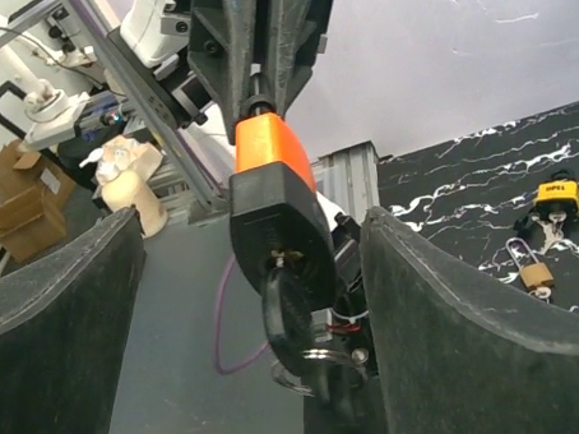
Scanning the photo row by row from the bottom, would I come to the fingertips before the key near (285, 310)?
no
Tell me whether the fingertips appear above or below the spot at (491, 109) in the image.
below
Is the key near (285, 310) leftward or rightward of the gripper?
right
